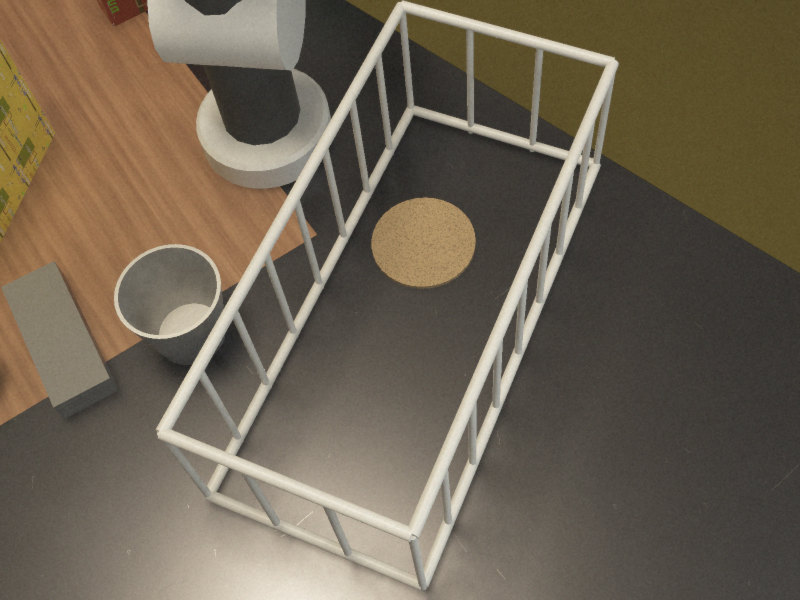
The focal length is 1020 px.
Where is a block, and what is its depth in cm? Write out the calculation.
Position in the image: (59, 340)
Endpoints: (30, 353), (88, 326)
Apparent size = sqrt((88 - 30)**2 + (353 - 326)**2) = 64 px
Real size ~ 5.2 cm
Distance from the camera = focal length * real size / apparent size = 1020 * 5.2 / 64 = 82.9 cm
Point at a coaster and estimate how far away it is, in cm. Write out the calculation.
Position in the image: (423, 243)
Endpoints: (372, 243), (475, 243)
Apparent size = 475 - 372 = 103 px
Real size ~ 9.0 cm
Distance from the camera = focal length * real size / apparent size = 1020 * 9.0 / 103 = 89.1 cm
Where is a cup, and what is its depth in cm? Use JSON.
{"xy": [171, 300], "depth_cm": 86.2}
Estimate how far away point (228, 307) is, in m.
0.708
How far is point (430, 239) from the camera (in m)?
0.887
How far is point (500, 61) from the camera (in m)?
1.927
